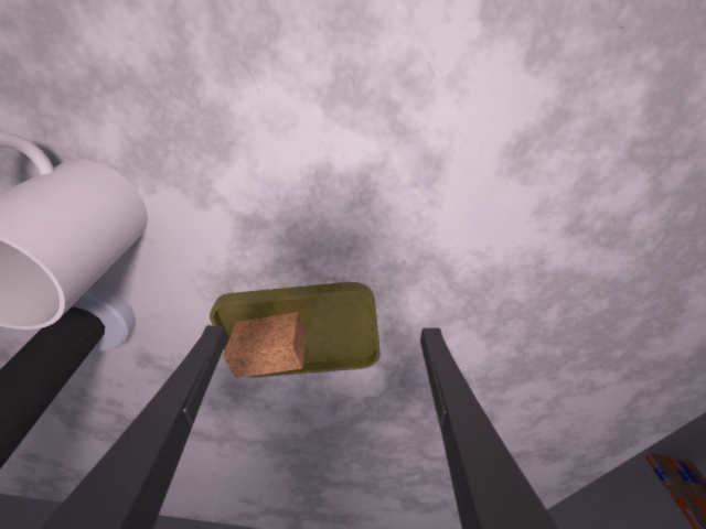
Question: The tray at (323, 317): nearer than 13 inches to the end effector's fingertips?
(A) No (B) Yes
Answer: B

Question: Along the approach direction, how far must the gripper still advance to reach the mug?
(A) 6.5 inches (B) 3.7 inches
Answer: B

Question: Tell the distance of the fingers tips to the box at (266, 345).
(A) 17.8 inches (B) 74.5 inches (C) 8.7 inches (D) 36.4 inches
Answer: C

